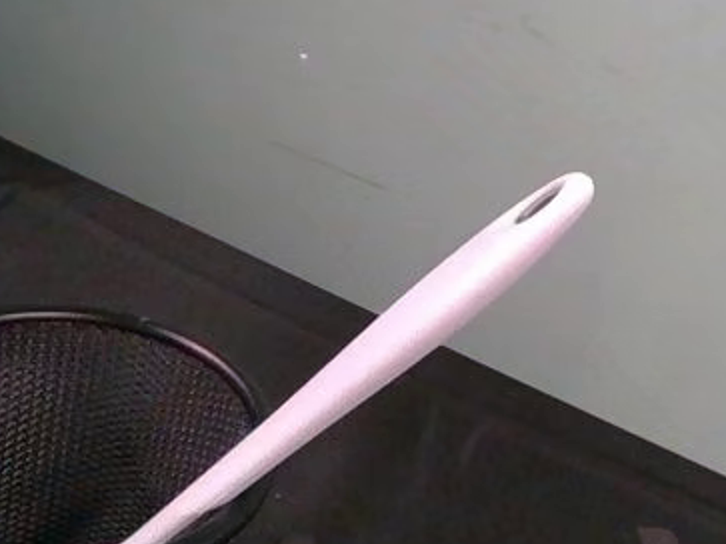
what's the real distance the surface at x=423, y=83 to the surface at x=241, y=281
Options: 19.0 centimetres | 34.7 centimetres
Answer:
34.7 centimetres
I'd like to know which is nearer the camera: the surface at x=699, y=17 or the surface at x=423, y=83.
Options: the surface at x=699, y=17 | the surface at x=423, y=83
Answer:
the surface at x=699, y=17
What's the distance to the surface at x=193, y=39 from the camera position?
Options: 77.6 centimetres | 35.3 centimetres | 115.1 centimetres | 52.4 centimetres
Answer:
77.6 centimetres
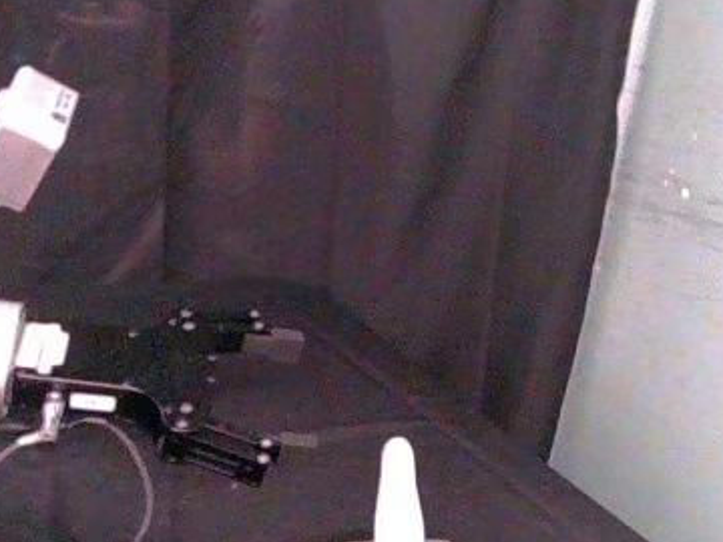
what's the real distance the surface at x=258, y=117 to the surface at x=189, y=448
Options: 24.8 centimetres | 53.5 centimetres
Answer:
53.5 centimetres
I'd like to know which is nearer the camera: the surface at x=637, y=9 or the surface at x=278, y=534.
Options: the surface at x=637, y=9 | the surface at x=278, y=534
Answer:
the surface at x=278, y=534
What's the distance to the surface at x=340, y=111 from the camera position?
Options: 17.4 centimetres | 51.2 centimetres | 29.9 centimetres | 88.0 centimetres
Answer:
88.0 centimetres
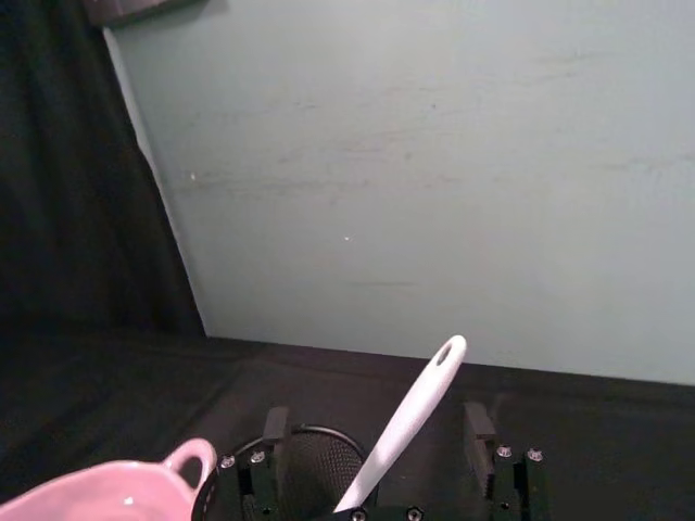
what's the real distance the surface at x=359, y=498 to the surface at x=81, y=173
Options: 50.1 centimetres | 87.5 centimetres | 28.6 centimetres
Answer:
87.5 centimetres
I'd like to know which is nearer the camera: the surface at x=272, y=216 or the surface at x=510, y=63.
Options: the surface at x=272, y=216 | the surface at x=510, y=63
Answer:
the surface at x=510, y=63
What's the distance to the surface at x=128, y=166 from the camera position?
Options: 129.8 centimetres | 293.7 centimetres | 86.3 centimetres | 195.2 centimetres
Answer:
86.3 centimetres
